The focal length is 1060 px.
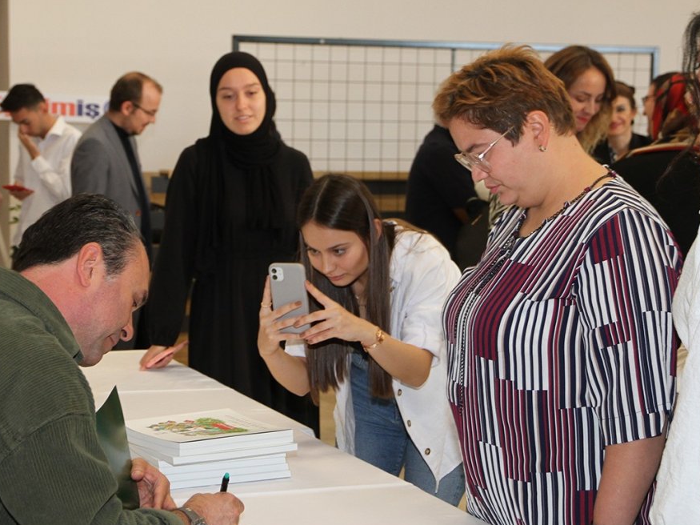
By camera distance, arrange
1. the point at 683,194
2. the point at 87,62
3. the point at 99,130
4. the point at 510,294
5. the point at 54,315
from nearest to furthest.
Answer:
the point at 54,315 < the point at 510,294 < the point at 683,194 < the point at 99,130 < the point at 87,62

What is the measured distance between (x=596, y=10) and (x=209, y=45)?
3.03m

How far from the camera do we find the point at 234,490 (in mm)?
1943

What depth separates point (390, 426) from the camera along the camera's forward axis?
270 cm

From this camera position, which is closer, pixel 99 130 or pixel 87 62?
pixel 99 130

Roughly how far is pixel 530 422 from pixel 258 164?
2.06 meters

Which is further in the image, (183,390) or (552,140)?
(183,390)

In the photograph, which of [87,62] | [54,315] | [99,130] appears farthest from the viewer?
[87,62]

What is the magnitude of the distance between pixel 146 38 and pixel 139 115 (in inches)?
116

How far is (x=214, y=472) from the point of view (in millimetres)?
1988

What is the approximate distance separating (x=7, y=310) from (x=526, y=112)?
0.89 metres

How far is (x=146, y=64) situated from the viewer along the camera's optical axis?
7399 millimetres

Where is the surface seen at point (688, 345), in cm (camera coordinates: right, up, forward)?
(42, -10, 132)

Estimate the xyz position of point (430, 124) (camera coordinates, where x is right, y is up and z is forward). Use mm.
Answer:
(601, 1038, 7983)

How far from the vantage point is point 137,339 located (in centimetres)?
464

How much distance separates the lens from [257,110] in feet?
11.6

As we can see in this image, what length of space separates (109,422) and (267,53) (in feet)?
19.9

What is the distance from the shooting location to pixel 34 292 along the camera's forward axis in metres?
1.47

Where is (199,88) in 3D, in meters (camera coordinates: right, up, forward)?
(-1.08, 1.25, 7.55)

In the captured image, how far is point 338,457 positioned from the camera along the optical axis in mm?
2217

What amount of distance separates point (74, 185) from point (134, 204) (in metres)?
0.27

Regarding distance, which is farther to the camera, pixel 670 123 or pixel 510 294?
pixel 670 123

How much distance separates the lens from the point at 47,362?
1.36m
